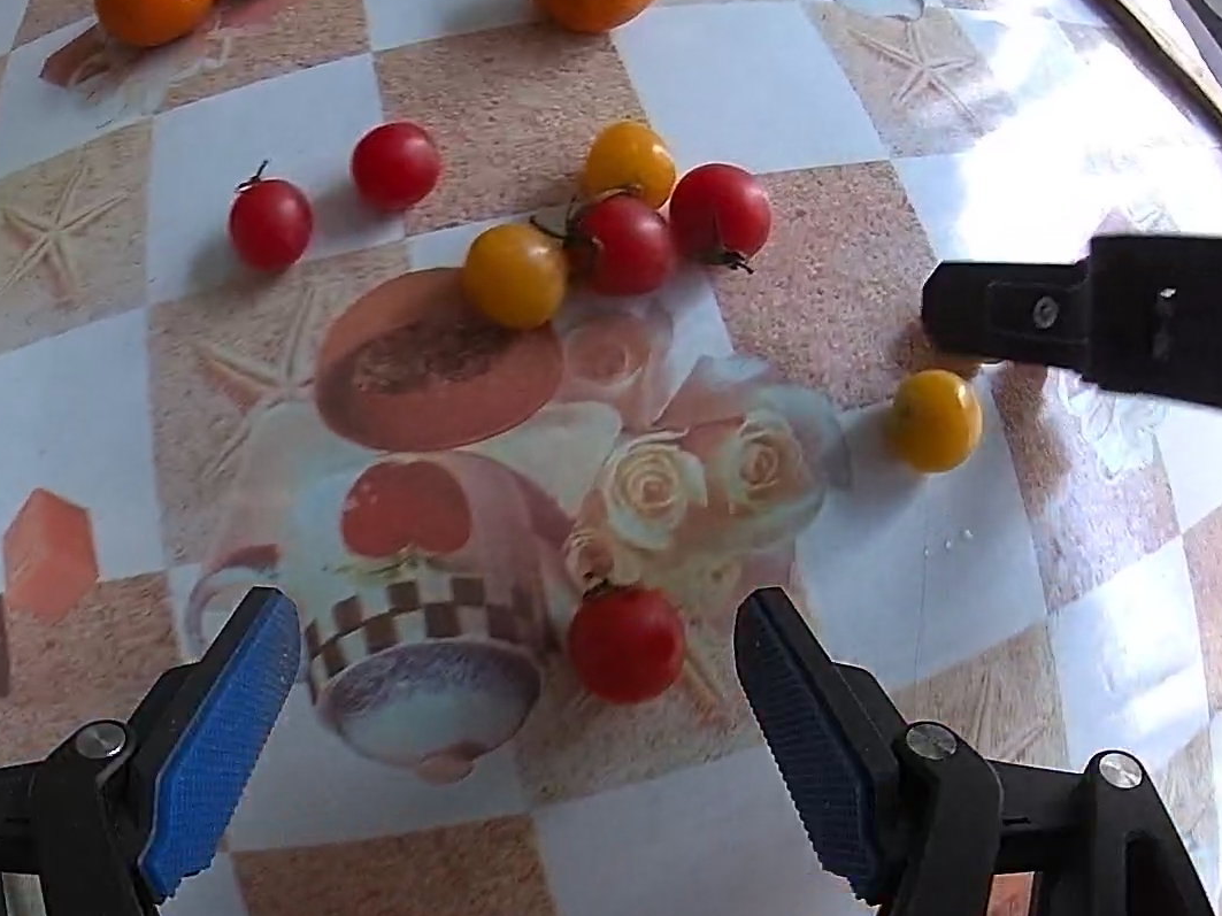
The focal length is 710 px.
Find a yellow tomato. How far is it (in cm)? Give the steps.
Pixel: (512, 281)
Edges: (467, 250), (562, 298)
Size in pixels = √((562 - 467)² + (298 - 250)²) = 106 px
Actual size ≈ 2.1 cm
Distance = focal length × actual size / size in pixels = 710 × 2.1 / 106 = 14.1 cm
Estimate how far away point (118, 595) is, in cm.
13.5
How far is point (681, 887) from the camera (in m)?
0.12
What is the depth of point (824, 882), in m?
0.12
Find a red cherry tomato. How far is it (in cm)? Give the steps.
Pixel: (397, 161)
Edges: (357, 190), (431, 141)
Size in pixels = √((431 - 357)² + (190 - 141)²) = 89 px
Actual size ≈ 2.0 cm
Distance = focal length × actual size / size in pixels = 710 × 2.0 / 89 = 16.0 cm
